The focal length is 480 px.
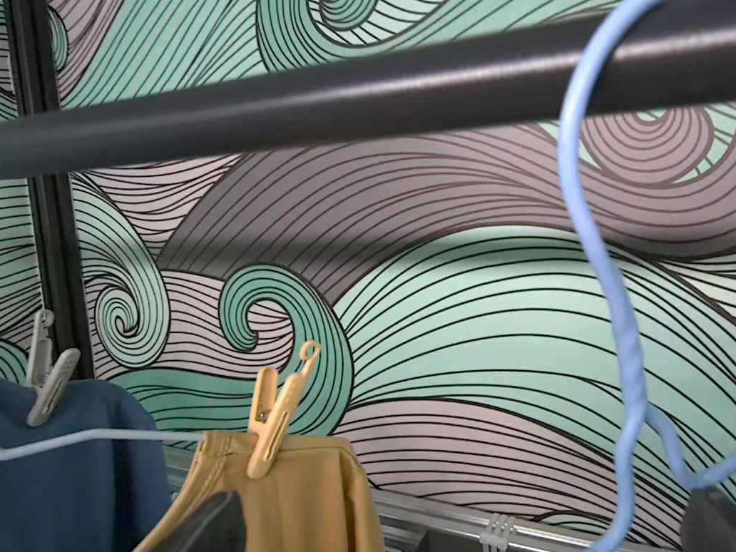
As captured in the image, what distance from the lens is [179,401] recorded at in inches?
24.74

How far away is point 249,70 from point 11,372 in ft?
1.408

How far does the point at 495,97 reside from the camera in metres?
0.095

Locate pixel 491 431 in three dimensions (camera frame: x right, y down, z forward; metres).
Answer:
(0.111, 0.126, 0.419)

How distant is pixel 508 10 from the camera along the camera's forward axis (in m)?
0.349

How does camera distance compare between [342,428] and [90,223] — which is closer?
[342,428]

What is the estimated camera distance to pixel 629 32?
0.257 feet

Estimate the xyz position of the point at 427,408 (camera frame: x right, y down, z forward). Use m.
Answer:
(0.059, 0.113, 0.450)

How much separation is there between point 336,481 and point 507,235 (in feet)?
0.692

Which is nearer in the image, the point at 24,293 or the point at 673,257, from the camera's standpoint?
the point at 673,257

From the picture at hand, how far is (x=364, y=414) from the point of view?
0.490m

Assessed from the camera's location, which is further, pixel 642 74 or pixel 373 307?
pixel 373 307

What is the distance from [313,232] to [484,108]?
39.4cm

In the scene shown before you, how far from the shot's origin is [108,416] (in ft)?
1.540

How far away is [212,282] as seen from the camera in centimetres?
56.8

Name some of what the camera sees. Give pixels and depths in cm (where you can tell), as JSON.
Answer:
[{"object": "bare blue hanger", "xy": [604, 264]}, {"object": "tan pin", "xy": [276, 417], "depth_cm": 30.3}]

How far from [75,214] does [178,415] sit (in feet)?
0.885

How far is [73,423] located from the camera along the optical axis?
440 millimetres
